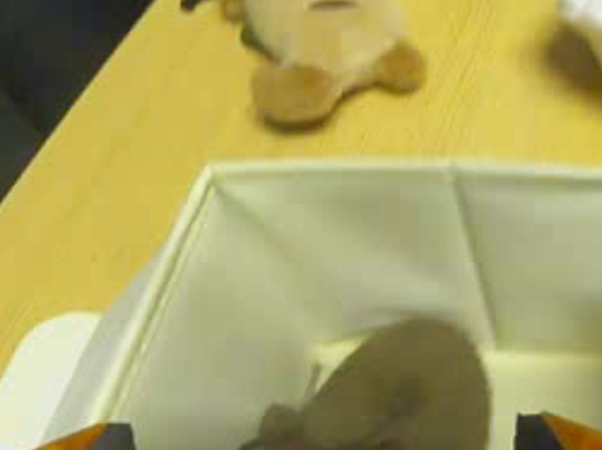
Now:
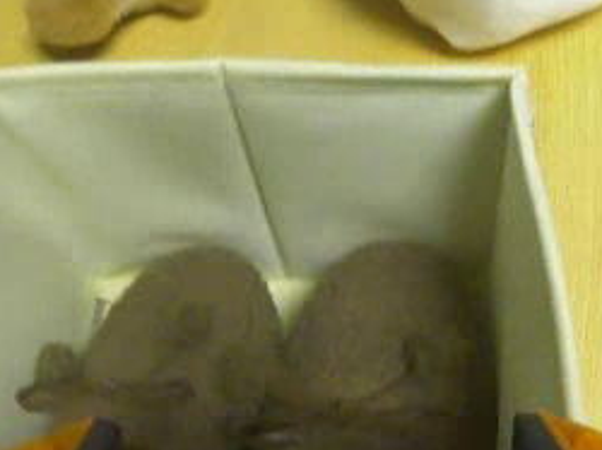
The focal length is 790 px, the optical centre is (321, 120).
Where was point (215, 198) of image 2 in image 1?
[436, 278]
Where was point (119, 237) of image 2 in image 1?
[343, 310]
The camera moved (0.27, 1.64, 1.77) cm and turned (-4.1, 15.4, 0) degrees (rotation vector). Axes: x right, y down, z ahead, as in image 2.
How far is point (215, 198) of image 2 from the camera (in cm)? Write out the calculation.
Match in image 1: (436, 278)
Lens distortion: too large to triangulate
Depth by eye ≈ 29.2 cm
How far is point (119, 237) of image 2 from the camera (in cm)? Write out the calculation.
Match in image 1: (343, 310)
Lens distortion: too large to triangulate
Depth by eye ≈ 31.8 cm
